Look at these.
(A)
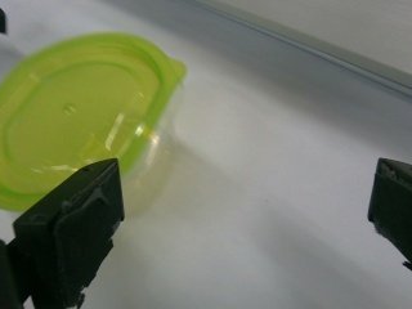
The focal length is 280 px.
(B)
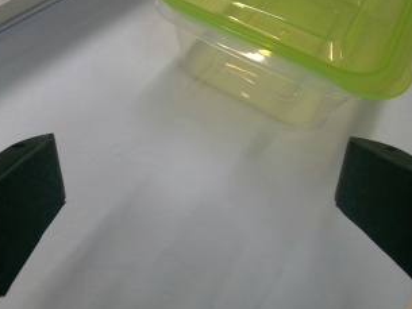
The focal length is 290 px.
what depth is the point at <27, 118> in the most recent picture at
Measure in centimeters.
Somewhere near 14.4 cm.
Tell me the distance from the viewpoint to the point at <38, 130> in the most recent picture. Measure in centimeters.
Depth: 14.1 cm.
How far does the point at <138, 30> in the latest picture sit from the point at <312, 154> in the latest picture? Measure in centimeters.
I get 12.9 cm.
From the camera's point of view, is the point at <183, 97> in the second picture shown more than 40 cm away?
Nope
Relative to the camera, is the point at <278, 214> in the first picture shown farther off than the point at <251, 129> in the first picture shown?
Nope
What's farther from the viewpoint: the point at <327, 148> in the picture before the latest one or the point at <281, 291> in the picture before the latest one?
The point at <327, 148> in the picture before the latest one.
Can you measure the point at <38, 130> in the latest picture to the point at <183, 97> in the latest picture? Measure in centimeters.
It's about 7.7 cm.
